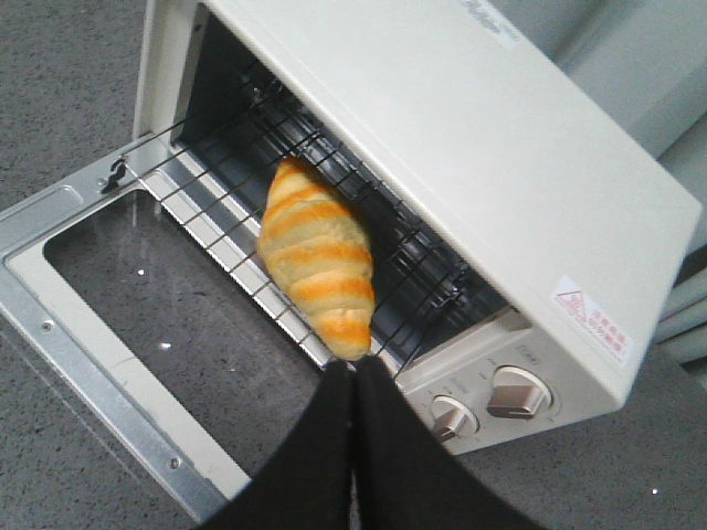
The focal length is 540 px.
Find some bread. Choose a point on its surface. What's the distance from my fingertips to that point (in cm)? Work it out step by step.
Where the fingertips would meet: pixel (360, 400), depth ≈ 11.7 cm
Bread: pixel (313, 243), depth ≈ 35.3 cm
Forward = object depth - fingertip depth = 35.3 - 11.7 = 23.6 cm
Right of the fingertips ≈ -3.0 cm
Down from the fingertips ≈ -3.8 cm
Straight-line distance = √(forward² + right² + down²) = √(23.6² + (-3.0)² + (-3.8)²) = 24.1 cm
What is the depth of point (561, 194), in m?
0.347
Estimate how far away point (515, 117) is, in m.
0.366
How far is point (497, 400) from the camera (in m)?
0.325
